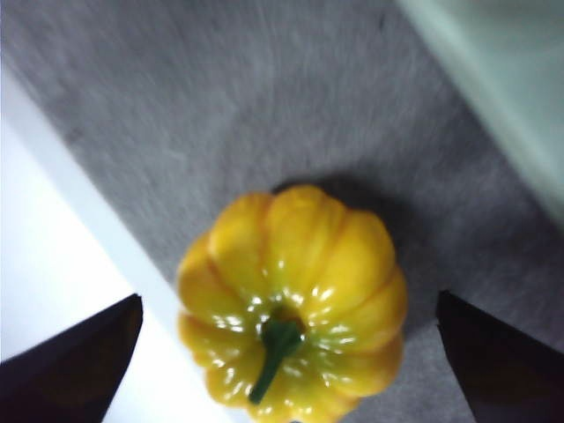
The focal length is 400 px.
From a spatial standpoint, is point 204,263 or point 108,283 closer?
point 204,263

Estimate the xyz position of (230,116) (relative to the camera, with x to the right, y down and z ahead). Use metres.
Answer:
(-0.024, -0.039, 0.166)

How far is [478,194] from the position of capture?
151 millimetres

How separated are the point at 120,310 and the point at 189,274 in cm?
2.4

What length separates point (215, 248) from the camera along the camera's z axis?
12.6 centimetres

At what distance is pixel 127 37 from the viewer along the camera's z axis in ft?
0.56

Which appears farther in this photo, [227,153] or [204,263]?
[227,153]

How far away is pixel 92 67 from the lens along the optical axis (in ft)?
0.57

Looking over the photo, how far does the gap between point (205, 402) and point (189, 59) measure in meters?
0.16

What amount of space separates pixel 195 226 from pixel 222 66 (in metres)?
0.07

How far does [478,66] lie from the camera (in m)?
0.14

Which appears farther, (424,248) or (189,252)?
(424,248)

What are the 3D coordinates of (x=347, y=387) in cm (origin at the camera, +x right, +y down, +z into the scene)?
(1.7, 5.3, 11.9)

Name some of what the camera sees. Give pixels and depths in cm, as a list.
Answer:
- pumpkin (296, 304): 11.7 cm

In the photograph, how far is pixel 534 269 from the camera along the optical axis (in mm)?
152

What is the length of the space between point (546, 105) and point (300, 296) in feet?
0.34

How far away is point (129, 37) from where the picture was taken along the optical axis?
169 millimetres

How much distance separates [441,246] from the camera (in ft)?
0.52
